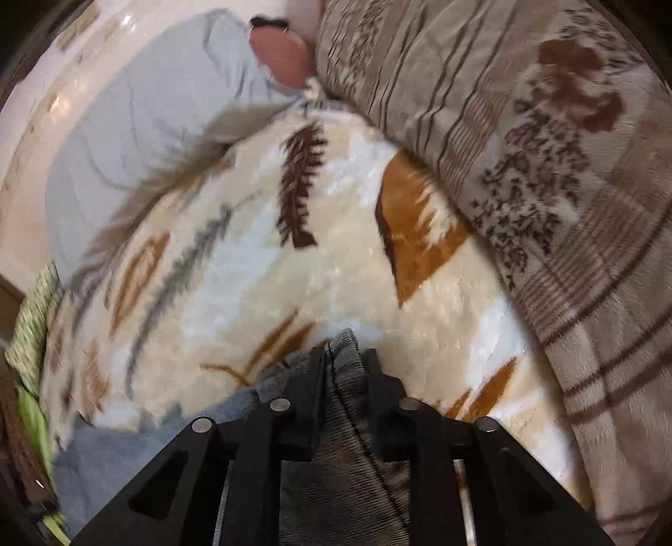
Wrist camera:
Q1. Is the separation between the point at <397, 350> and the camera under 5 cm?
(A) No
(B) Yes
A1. (A)

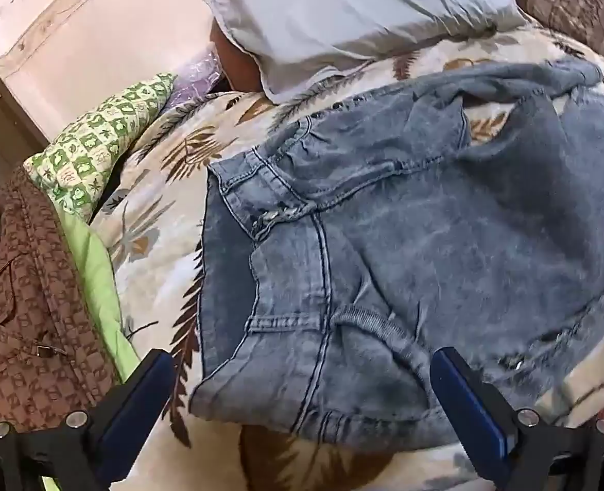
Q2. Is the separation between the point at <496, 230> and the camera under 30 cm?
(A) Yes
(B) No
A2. (A)

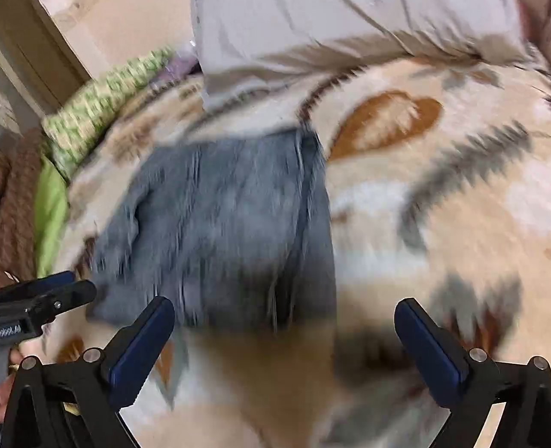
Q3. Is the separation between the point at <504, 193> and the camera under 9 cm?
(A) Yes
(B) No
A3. (B)

